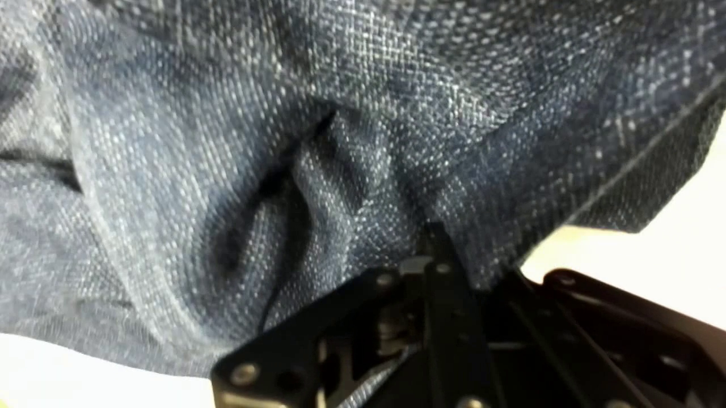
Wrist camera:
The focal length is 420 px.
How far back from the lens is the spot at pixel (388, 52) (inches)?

5.8 inches or so.

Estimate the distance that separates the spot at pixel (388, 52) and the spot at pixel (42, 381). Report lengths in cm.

Estimated: 51.0 centimeters.

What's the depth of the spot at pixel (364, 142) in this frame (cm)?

The camera is 17.4 centimeters from the spot at pixel (364, 142).

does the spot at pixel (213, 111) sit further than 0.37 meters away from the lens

Nope.

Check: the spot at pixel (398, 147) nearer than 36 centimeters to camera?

Yep.

